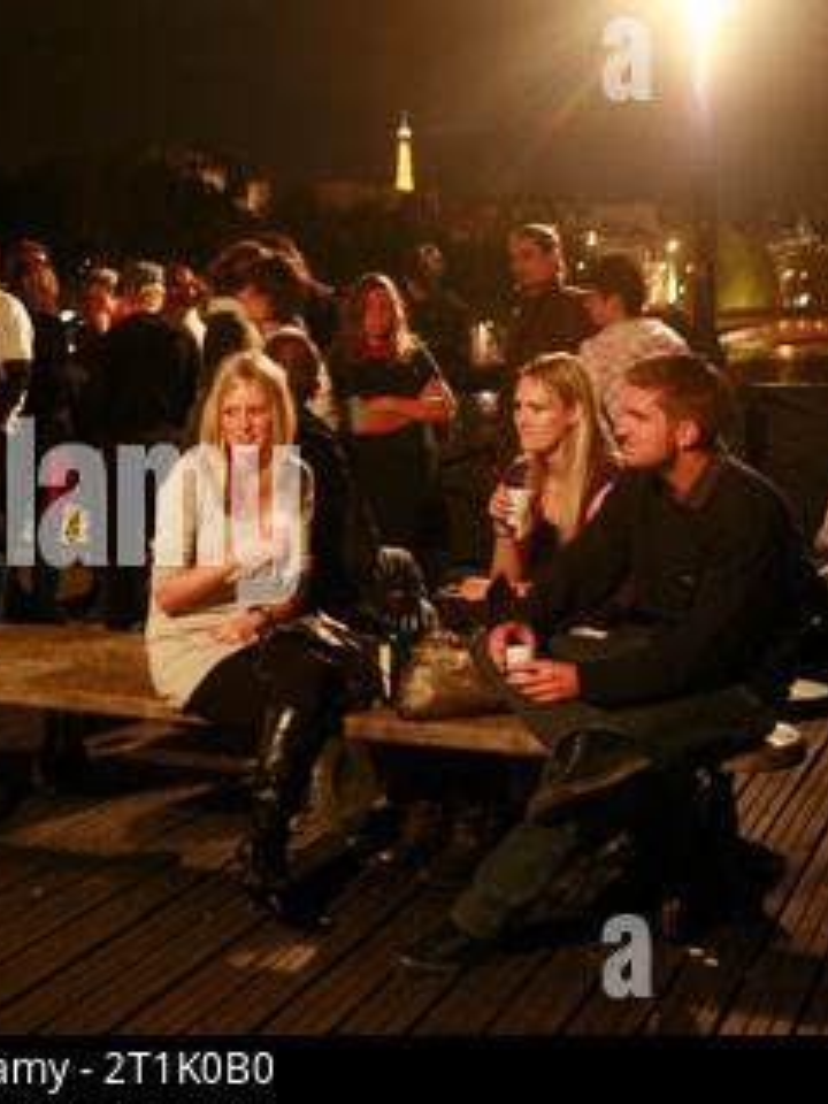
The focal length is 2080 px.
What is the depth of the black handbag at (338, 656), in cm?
590.2
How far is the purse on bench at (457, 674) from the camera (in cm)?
572.7
